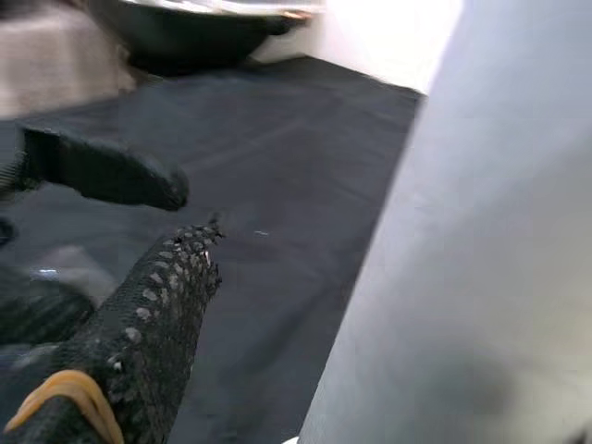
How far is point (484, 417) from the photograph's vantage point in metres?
0.064

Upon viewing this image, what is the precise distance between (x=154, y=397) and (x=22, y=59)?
654 millimetres

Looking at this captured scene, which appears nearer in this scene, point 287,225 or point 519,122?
point 519,122

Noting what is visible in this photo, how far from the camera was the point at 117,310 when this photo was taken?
0.207ft

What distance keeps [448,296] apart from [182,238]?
0.194 feet

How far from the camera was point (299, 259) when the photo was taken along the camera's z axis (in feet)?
0.997

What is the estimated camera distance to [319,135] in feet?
1.543

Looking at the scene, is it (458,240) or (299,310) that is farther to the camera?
(299,310)

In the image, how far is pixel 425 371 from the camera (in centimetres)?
6.4

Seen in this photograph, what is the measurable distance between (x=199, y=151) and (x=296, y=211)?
136 mm

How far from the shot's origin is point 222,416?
20.5 cm

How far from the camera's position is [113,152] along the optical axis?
0.401ft

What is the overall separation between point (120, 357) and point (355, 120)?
0.499 m

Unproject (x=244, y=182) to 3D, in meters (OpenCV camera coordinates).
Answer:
(-0.051, -0.036, 0.374)

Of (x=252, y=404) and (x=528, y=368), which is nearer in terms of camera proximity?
(x=528, y=368)

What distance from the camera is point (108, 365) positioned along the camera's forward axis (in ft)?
0.182

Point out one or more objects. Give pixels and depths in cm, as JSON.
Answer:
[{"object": "leg", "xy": [480, 231], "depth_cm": 5.2}]

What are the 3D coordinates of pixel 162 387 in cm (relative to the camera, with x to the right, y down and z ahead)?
(-2.2, 2.8, 6.2)
